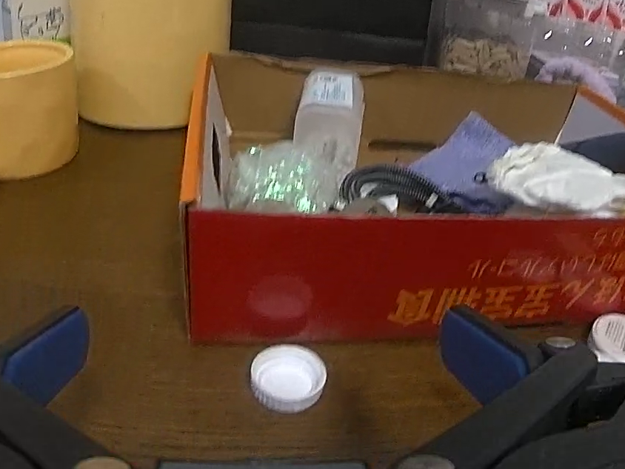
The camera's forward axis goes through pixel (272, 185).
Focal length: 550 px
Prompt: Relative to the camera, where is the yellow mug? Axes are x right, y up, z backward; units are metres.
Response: (-0.168, 0.034, -0.332)

